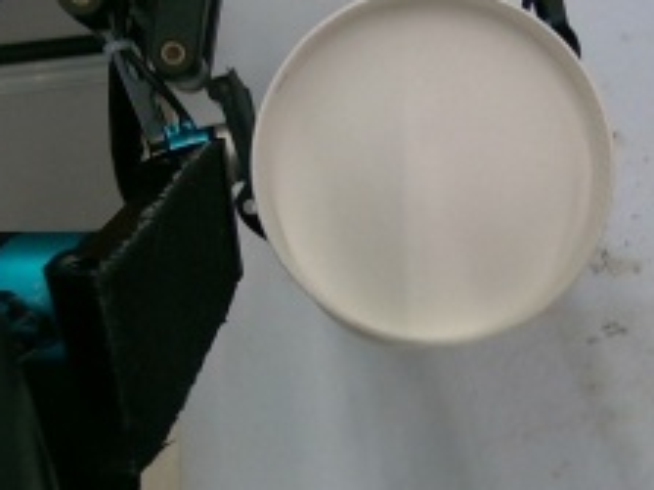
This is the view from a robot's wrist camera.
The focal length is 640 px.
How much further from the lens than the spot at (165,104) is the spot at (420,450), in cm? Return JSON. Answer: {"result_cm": 5.6}
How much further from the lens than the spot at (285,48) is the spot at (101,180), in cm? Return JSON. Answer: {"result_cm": 86.8}
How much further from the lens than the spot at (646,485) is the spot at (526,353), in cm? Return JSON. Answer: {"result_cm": 3.4}
